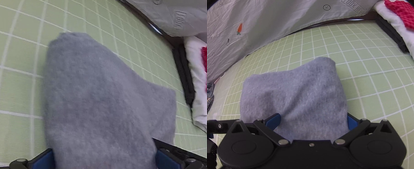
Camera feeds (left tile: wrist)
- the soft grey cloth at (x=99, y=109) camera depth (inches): 5.3
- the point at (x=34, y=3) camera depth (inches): 8.8
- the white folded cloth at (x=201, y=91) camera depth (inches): 18.6
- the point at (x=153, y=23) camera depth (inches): 22.0
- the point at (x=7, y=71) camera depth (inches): 5.9
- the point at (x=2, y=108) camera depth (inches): 5.2
